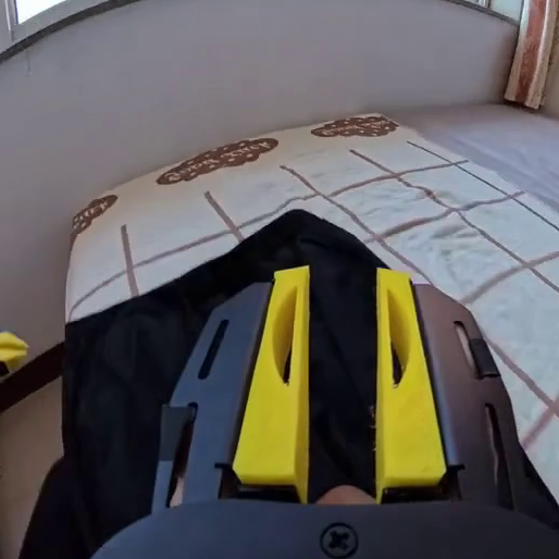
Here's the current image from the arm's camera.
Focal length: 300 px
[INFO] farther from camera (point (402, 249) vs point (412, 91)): Point (412, 91)
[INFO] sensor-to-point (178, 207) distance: 63.5 cm
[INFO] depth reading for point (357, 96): 95.5 cm
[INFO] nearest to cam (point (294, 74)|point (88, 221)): Point (88, 221)
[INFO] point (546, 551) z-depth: 2.5 cm
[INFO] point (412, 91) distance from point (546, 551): 135.0 cm
